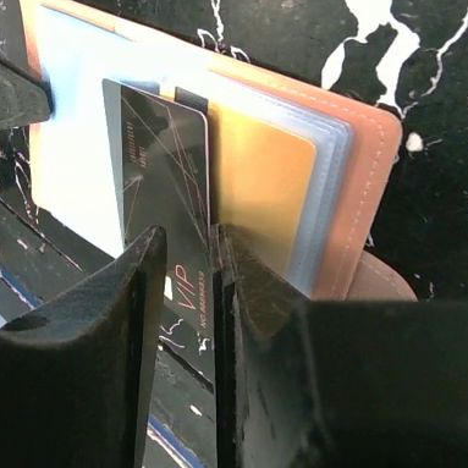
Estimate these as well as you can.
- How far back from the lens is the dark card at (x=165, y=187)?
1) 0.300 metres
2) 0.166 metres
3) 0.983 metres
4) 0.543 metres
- 2
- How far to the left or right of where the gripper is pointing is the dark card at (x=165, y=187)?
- left: 0.008 metres
